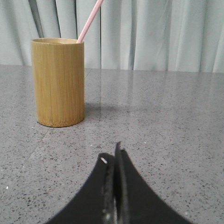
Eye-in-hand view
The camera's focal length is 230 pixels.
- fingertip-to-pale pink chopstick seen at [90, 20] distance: 274 mm
